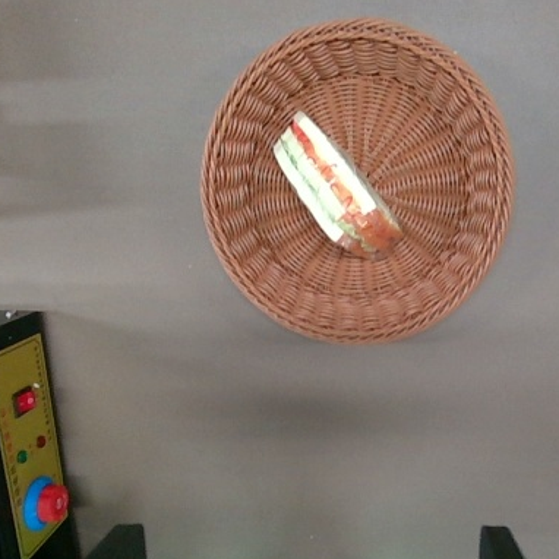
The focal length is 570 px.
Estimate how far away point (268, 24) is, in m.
0.541
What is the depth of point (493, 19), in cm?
53.5
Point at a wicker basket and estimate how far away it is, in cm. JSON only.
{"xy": [392, 95], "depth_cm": 54.4}
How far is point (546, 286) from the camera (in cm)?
60.7
